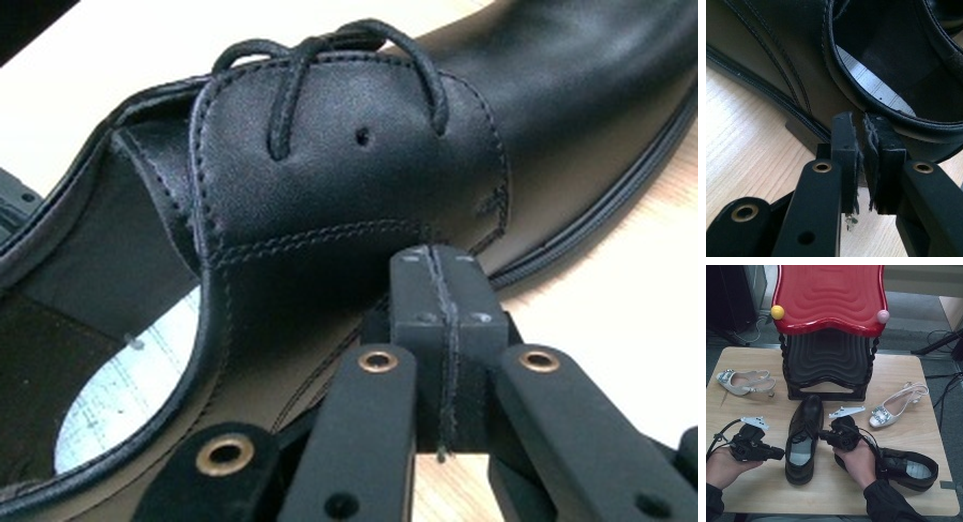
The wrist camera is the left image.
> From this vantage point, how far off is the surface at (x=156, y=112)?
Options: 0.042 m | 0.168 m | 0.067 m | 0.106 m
0.106 m
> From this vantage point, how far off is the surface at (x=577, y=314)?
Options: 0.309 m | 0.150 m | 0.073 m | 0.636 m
0.150 m
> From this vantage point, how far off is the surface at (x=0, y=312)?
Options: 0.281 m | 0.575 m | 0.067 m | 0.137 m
0.137 m
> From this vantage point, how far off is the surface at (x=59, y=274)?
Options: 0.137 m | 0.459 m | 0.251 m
0.137 m
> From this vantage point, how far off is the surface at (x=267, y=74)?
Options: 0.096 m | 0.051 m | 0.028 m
0.096 m
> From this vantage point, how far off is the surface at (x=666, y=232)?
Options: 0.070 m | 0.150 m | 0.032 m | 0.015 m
0.150 m
